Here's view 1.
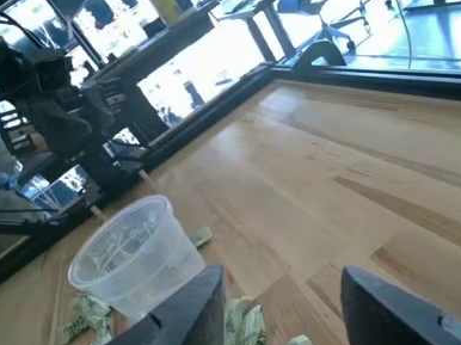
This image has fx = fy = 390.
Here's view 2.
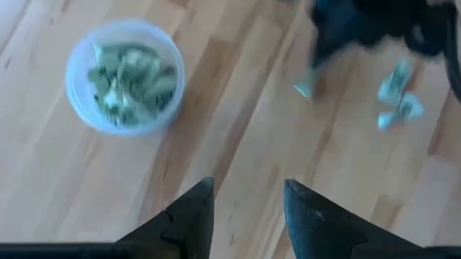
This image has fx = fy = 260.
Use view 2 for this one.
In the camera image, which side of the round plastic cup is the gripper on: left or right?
Right.

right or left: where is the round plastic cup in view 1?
Left.

